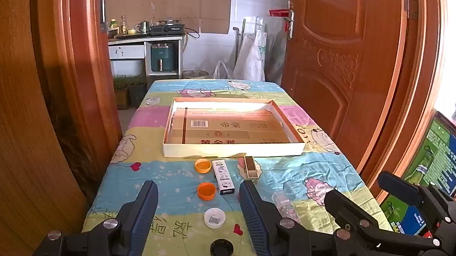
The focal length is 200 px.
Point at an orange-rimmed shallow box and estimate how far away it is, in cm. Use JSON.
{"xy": [220, 127], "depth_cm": 47.9}
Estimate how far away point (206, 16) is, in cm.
196.1
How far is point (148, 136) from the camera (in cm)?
44.9
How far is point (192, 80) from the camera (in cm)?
80.9
